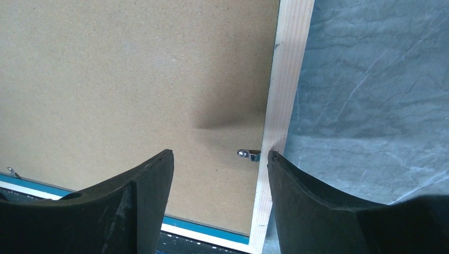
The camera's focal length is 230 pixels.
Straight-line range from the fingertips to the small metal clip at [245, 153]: 30 mm.
